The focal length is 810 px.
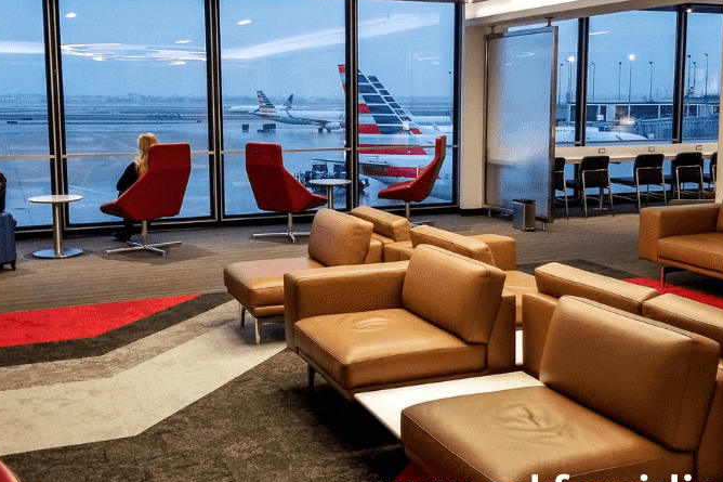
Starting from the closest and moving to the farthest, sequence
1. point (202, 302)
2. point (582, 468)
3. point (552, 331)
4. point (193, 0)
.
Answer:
point (582, 468) < point (552, 331) < point (202, 302) < point (193, 0)

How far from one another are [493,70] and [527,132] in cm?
114

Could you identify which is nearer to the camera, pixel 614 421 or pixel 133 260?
pixel 614 421

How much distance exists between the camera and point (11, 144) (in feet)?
31.2

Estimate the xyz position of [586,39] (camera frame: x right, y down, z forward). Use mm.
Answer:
(3528, -3163, 12528)

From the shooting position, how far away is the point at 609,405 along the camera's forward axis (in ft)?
9.36

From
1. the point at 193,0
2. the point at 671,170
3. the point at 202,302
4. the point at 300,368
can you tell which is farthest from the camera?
the point at 671,170

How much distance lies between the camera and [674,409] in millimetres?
2600

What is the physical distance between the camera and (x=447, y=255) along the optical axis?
4.15 metres

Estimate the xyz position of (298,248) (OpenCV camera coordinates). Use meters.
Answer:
(-0.67, 0.08, 8.63)

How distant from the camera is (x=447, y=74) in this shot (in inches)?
444

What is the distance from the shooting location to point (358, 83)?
10737mm

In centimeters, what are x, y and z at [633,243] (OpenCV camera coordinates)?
(307, 2, 908)

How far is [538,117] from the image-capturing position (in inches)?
402

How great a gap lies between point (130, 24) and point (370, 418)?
24.1 feet

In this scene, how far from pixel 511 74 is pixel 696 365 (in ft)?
27.9

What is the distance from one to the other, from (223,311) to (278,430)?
2327 mm

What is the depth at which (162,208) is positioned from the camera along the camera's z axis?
8242 millimetres

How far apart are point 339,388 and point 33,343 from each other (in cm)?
257

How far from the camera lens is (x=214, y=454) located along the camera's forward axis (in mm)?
3659

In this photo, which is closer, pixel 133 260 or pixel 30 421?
pixel 30 421

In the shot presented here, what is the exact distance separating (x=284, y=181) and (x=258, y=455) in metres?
5.35

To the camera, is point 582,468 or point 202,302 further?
point 202,302
